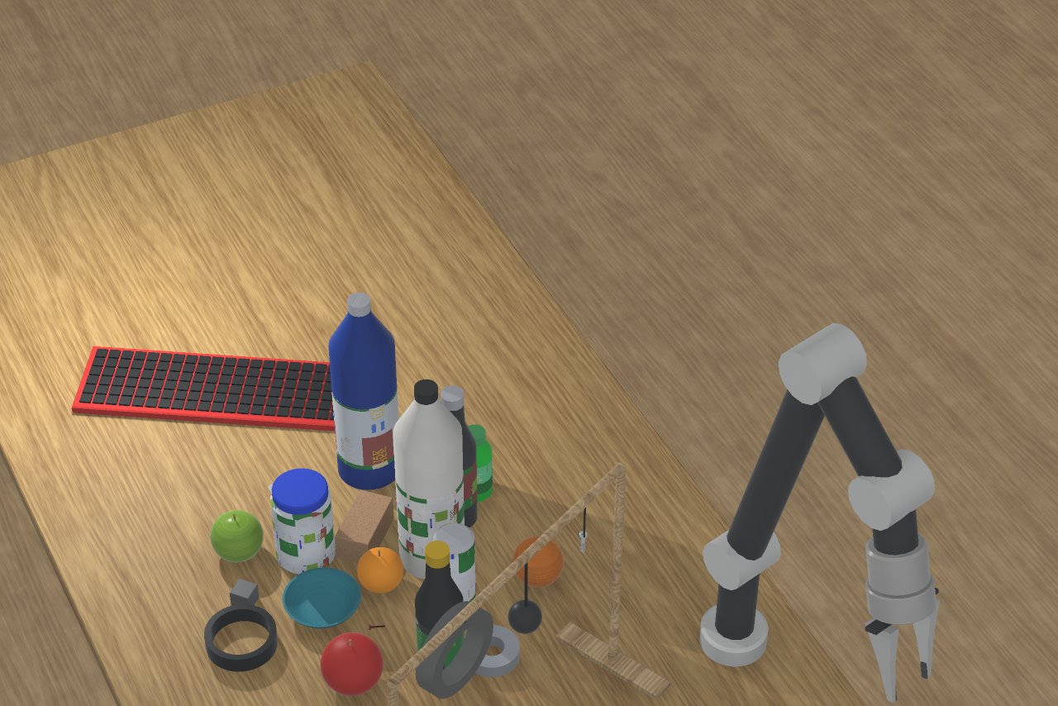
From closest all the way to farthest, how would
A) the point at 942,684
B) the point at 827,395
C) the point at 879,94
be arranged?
the point at 827,395 → the point at 942,684 → the point at 879,94

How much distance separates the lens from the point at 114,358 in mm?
3297

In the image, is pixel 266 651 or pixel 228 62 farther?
pixel 228 62

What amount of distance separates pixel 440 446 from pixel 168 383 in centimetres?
58.2

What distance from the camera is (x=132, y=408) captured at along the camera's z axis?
126.82 inches

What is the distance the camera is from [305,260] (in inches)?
137.04

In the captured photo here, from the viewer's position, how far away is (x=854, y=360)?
8.132 feet

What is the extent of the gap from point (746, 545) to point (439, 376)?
0.70m

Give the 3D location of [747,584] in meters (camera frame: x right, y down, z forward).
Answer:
(0.272, 0.288, 2.815)

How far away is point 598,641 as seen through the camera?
291.4 centimetres

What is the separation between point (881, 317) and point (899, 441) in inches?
13.72

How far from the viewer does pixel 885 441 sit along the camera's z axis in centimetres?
250.9

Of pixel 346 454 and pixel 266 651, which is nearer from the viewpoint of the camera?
pixel 266 651

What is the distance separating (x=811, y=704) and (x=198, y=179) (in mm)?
1377

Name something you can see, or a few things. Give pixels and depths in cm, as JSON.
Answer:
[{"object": "keyboard", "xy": [207, 388], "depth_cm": 324.7}]

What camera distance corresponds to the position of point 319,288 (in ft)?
11.26

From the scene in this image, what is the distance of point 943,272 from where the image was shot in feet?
15.24

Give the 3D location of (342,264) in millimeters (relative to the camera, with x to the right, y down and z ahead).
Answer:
(-286, -136, 3475)
